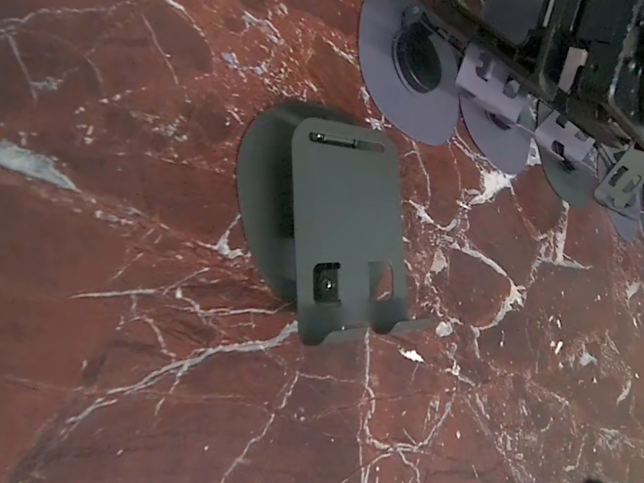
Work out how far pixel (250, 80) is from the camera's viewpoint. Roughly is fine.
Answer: 0.25m
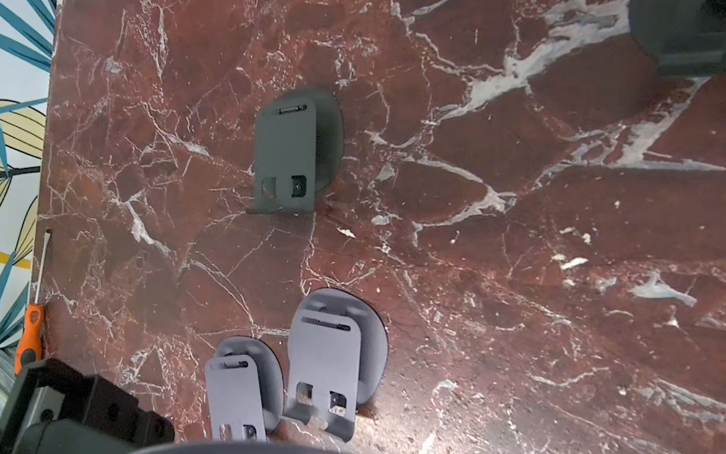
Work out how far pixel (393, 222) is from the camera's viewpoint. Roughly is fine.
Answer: 0.31m
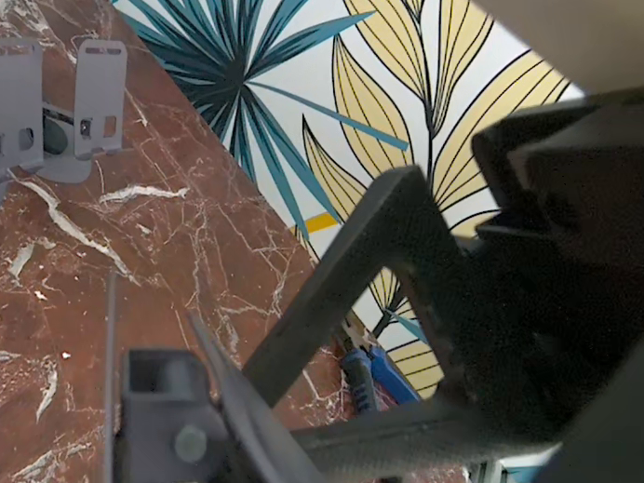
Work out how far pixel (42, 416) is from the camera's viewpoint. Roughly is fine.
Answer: 0.34m
